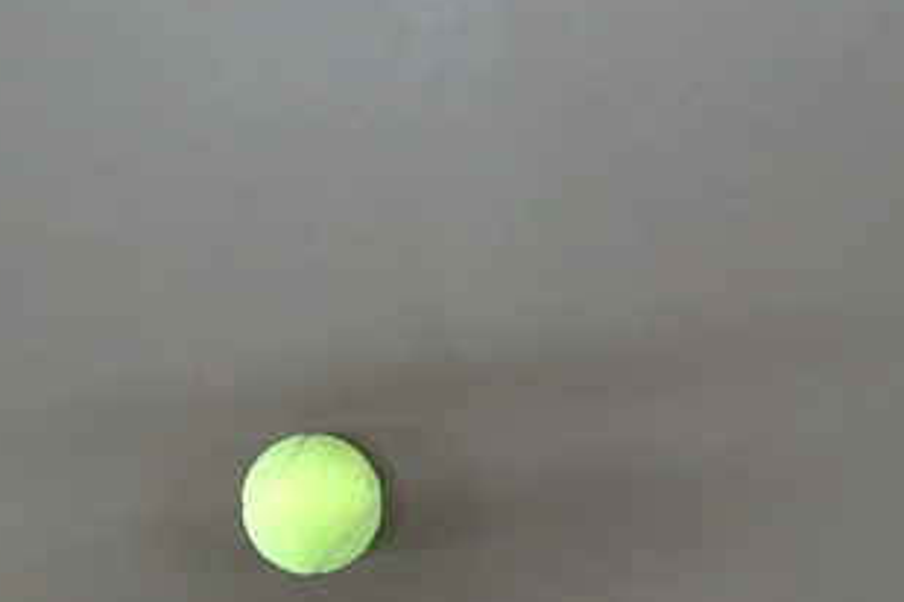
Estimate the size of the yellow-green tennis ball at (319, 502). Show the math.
Actual span ≈ 6.1 cm
Opposite edges: (245, 513), (378, 494)
Apparent span = √((378 − 245)² + (513 − 494)²) = 134 px
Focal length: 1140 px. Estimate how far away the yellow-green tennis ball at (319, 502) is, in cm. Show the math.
Depth = focal length × actual span ÷ apparent span = 1140 × 6.1 ÷ 134 = 51.9 cm
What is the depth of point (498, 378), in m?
0.55
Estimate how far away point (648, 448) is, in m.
0.55
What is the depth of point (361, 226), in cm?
53.7
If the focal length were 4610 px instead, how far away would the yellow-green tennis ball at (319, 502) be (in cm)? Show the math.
Depth = focal length × actual span ÷ apparent span = 4610 × 6.1 ÷ 134 = 209.9 cm
